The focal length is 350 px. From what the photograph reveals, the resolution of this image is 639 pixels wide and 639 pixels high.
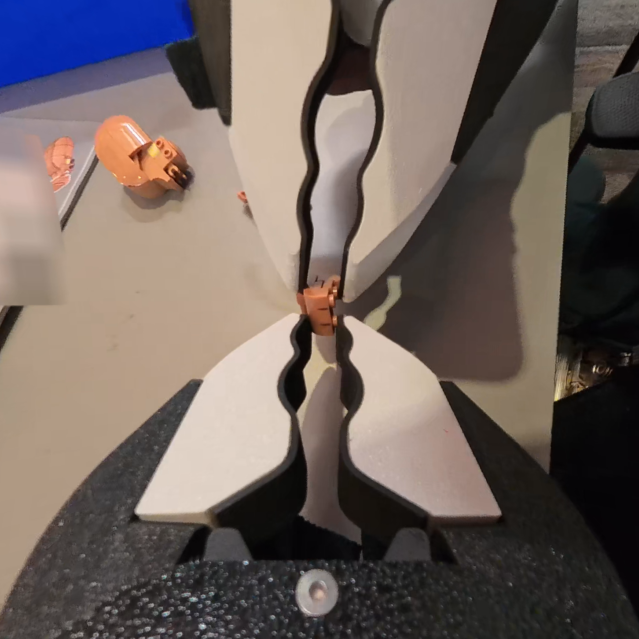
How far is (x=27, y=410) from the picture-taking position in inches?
7.93

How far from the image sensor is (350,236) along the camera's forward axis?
12.3 cm

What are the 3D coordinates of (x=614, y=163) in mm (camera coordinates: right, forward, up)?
(863, 1074, 449)

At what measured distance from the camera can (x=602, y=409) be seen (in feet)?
0.48

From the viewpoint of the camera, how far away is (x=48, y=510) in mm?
176

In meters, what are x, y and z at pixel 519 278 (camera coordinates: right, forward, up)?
(0.098, 0.175, 0.019)

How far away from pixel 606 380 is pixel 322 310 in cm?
13.5

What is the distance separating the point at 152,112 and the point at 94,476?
0.944ft

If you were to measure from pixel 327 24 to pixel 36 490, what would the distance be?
0.788 feet

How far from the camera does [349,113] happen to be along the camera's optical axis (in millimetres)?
237

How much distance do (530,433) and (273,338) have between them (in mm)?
119

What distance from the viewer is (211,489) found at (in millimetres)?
64

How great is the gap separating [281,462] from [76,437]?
0.18 metres

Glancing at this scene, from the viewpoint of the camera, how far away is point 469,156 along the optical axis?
8.15 inches

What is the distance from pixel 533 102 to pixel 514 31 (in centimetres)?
14.9

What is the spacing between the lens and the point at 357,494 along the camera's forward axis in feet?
0.22

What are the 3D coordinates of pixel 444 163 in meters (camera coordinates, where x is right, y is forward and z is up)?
(0.036, 0.105, 0.043)

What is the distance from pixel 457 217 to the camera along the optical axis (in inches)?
7.64
